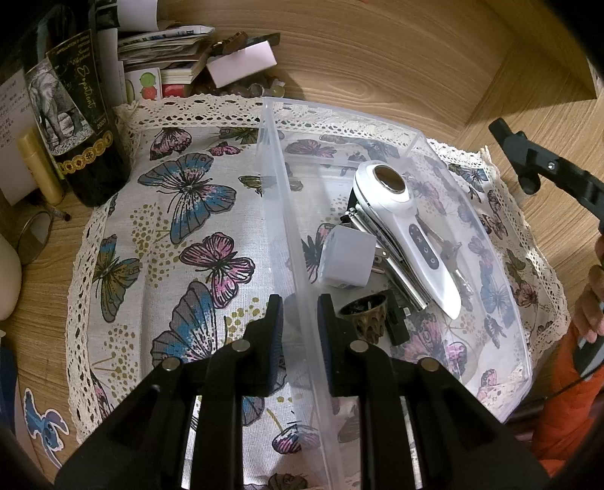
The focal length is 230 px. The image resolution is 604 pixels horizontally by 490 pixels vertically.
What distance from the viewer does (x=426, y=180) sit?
0.668 ft

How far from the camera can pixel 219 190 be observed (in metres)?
0.189

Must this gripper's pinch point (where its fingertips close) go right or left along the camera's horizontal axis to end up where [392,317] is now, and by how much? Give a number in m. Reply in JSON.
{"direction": "right", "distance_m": 0.065}

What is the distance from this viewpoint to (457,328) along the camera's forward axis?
172mm

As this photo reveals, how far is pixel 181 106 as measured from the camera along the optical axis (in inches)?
7.08

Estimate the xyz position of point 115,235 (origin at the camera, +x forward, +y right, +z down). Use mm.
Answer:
(145, -153, -7)

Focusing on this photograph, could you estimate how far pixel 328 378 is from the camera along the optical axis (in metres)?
0.068

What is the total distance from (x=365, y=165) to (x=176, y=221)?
15.9cm

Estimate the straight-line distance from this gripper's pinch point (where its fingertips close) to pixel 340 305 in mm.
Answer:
41

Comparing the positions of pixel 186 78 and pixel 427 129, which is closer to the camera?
pixel 186 78

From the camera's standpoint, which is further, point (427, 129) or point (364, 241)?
point (427, 129)

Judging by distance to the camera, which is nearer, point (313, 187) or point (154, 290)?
point (154, 290)

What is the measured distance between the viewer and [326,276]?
0.471 feet

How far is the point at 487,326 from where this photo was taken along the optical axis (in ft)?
0.599

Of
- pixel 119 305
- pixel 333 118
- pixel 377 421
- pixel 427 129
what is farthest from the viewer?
pixel 427 129

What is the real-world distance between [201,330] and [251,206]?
0.107 metres

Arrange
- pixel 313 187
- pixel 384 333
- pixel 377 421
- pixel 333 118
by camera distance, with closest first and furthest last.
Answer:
pixel 377 421 < pixel 384 333 < pixel 333 118 < pixel 313 187

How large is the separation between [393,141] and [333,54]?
18.1 cm

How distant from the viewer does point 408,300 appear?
0.172 meters

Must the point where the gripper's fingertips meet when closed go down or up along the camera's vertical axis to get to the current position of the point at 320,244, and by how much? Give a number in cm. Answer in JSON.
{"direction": "up", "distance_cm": 3.4}

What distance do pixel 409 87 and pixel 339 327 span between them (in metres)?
0.412

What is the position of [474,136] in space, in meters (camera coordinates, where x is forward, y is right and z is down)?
(0.356, 0.370, -0.230)

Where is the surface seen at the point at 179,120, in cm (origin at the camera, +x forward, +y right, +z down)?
(19.0, -12.6, -12.7)

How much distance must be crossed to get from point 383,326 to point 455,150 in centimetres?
38.8

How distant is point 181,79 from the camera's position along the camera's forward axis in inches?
6.29

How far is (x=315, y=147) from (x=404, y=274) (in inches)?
5.81

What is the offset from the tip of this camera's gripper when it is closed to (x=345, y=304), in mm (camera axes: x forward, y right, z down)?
(30, 32, 9)
